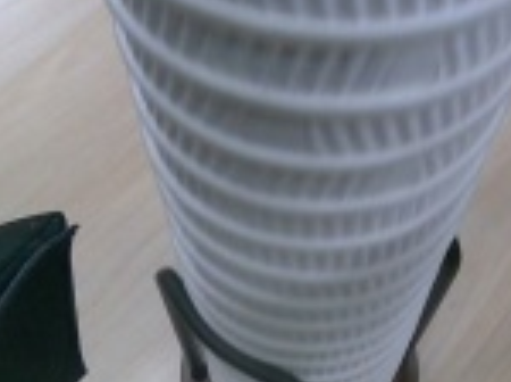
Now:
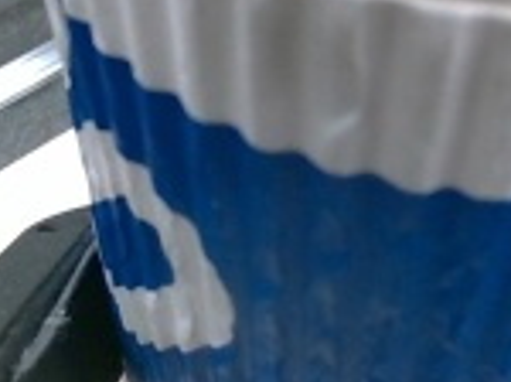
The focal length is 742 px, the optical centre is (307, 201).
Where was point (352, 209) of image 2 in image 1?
moved
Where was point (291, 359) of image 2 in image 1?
moved
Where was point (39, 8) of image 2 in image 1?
out of view
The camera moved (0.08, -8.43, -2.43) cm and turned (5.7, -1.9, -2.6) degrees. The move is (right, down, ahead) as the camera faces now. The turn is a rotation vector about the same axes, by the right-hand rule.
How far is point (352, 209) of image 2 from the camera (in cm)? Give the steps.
Same point in image 1: it moved, so can't triangulate
Estimated depth ≈ 4.8 cm
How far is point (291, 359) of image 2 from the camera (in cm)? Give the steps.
Same point in image 1: it moved, so can't triangulate
Estimated depth ≈ 5.8 cm
